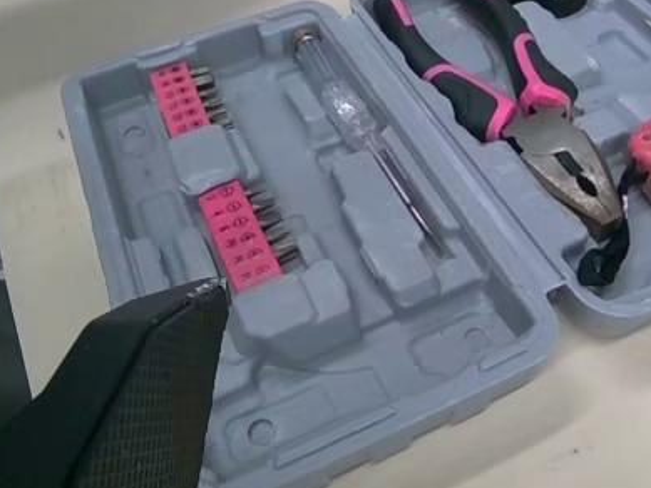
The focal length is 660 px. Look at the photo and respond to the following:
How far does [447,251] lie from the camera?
218 millimetres

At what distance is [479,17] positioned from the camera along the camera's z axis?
0.958ft

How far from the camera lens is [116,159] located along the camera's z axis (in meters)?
0.266

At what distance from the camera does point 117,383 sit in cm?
6.9

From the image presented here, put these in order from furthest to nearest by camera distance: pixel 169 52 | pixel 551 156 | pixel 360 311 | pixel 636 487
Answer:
pixel 169 52 → pixel 551 156 → pixel 360 311 → pixel 636 487

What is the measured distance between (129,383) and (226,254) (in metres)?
0.155

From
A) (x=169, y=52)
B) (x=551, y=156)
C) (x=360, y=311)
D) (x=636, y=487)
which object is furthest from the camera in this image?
(x=169, y=52)

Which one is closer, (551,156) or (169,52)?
(551,156)

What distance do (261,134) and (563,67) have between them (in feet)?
0.417

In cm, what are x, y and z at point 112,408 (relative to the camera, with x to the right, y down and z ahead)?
(-2.0, 1.6, 6.6)

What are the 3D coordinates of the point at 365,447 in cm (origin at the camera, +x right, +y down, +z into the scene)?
(1.1, 5.4, 17.8)

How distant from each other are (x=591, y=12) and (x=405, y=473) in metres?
0.225

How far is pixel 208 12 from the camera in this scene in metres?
0.339

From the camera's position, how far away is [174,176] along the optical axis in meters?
0.253

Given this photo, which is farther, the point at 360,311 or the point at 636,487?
the point at 360,311

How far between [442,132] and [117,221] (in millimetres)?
121

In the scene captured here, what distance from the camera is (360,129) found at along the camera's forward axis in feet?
0.840

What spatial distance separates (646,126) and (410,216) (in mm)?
96

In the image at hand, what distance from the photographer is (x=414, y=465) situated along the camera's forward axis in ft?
0.621

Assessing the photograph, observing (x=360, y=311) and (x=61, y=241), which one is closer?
(x=360, y=311)

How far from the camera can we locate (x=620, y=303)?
193 millimetres

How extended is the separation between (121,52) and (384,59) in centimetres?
13.3

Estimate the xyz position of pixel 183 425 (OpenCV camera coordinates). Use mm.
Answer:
(-17, 22, 84)
